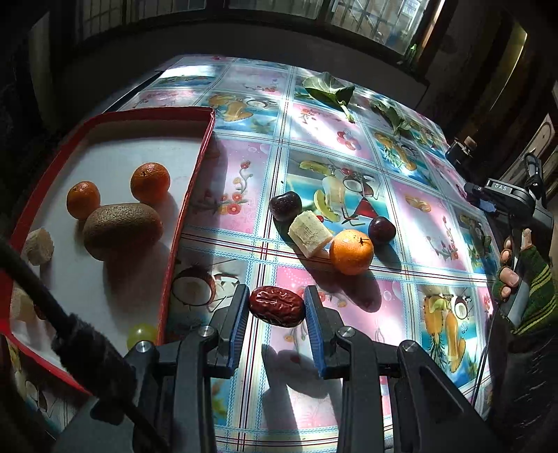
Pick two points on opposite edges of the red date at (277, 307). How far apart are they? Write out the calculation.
Real size ≈ 2.0 cm
Edge pixels: (273, 325), (282, 288)
Size in pixels = √((282 − 273)² + (325 − 288)²) = 38 px
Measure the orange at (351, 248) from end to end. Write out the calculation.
Real size ≈ 3.5 cm
Edge pixels: (344, 274), (357, 230)
Size in pixels = √((357 − 344)² + (274 − 230)²) = 46 px
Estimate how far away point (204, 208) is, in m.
0.177
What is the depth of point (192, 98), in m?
0.280
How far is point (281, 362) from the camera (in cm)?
12.6
